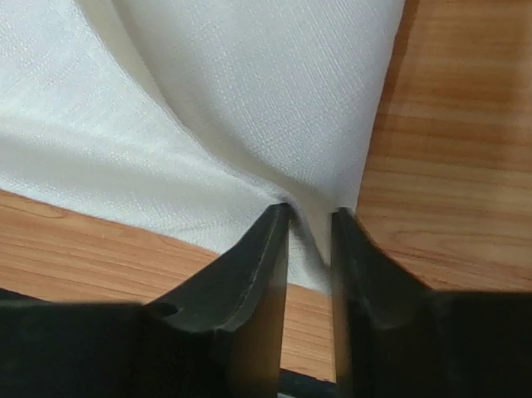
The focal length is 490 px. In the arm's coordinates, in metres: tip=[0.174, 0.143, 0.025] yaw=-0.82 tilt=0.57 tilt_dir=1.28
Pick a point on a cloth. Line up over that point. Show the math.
Cloth: at (116, 43)
Where the gripper would land: (311, 210)
Gap right in the picture ≈ -0.064 m
Gap up in the picture ≈ 0.049 m
Picture right, in the arm's axes = (cos(yaw), sin(yaw)) = (cos(-0.82), sin(-0.82)) = (0.682, -0.731)
Picture up, in the arm's axes = (-sin(yaw), cos(yaw)) = (0.731, 0.682)
Move = gap right * picture right + gap up * picture up = -0.064 * (0.682, -0.731) + 0.049 * (0.731, 0.682) = (-0.008, 0.080) m
New position = tip + move = (0.174, 0.143) + (-0.008, 0.080) = (0.166, 0.223) m
Length of the move = sqrt((-0.008)^2 + 0.080^2) = 0.080 m
Already lined up (within 0.02 m)? 0.080 >= 0.02, so no
